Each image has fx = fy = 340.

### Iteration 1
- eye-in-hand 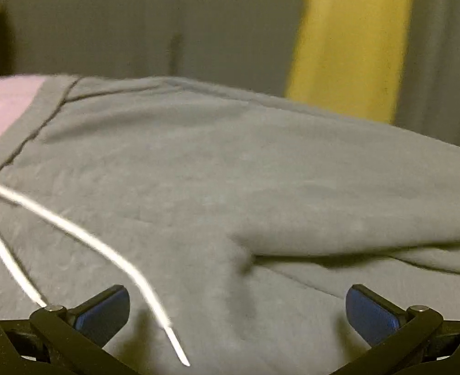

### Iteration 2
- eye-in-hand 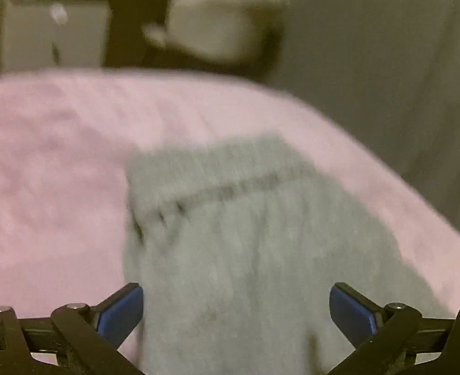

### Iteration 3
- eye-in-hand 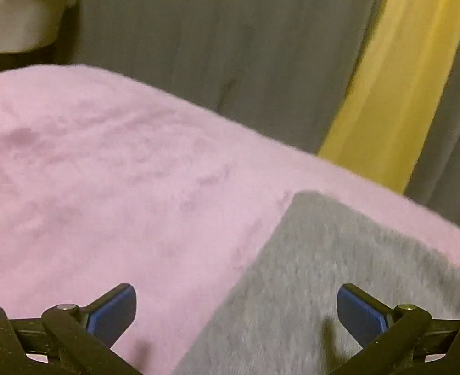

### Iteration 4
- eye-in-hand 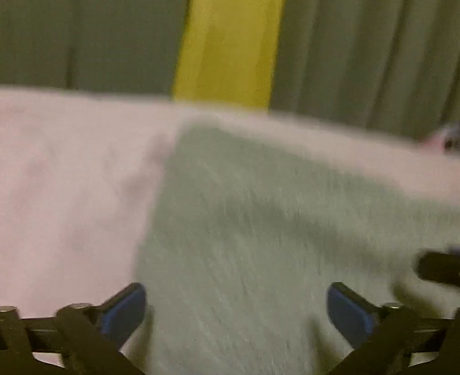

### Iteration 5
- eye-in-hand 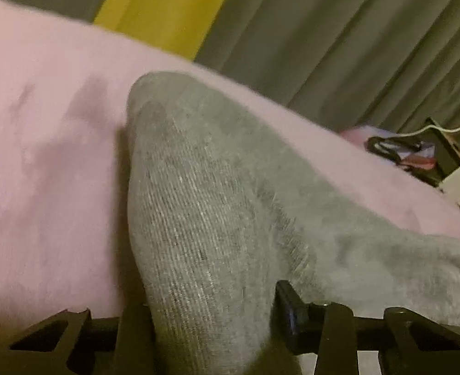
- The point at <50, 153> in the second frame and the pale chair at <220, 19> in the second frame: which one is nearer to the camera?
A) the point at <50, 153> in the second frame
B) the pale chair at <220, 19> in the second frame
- A) the point at <50, 153> in the second frame
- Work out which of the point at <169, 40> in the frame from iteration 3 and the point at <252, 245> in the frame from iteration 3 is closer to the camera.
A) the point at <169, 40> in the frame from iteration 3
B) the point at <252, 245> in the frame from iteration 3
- B) the point at <252, 245> in the frame from iteration 3
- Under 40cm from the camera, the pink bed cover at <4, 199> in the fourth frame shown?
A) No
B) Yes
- B) Yes
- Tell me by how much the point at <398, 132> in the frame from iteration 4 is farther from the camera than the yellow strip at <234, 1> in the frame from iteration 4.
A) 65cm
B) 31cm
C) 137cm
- B) 31cm
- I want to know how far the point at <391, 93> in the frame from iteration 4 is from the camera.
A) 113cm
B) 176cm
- A) 113cm
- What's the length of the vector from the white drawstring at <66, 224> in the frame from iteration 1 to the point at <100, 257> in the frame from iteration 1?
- 3cm
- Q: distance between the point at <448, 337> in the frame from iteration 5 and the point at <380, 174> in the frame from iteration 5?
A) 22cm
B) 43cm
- B) 43cm
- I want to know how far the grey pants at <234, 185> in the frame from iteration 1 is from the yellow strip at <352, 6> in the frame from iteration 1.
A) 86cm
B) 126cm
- A) 86cm
